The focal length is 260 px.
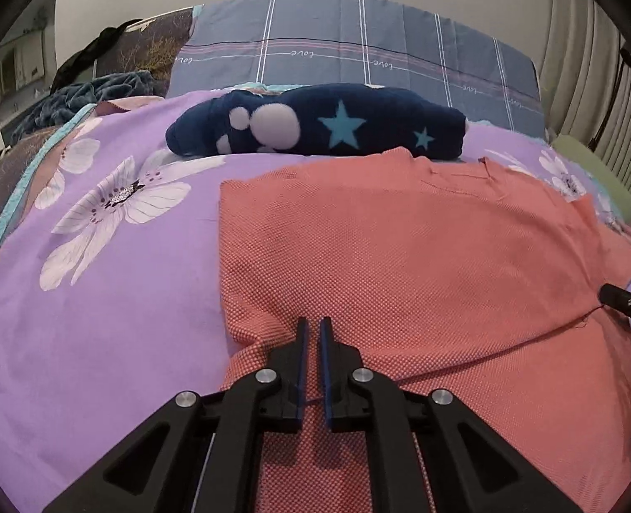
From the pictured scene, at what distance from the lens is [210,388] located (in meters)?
0.092

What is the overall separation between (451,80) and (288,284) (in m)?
0.969

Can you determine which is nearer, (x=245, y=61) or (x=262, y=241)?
(x=262, y=241)

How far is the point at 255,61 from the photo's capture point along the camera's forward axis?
56.6 centimetres

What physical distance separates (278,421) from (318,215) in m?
0.120

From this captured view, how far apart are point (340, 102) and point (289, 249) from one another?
0.688ft

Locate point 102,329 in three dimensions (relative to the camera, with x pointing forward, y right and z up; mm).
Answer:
(107, -125, -42)

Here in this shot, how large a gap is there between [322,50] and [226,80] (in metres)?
0.299

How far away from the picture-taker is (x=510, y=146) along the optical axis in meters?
0.415

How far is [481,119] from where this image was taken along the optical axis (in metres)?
0.687

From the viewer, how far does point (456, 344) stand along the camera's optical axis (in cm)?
10.9

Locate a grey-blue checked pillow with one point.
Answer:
(358, 41)

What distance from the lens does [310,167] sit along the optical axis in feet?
0.650

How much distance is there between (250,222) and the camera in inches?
5.68

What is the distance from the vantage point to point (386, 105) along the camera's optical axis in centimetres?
24.7

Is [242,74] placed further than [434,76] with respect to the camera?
No

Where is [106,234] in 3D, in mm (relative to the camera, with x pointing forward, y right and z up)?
(168, -182, 20)

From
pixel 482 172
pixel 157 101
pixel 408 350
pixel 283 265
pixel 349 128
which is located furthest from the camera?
pixel 157 101
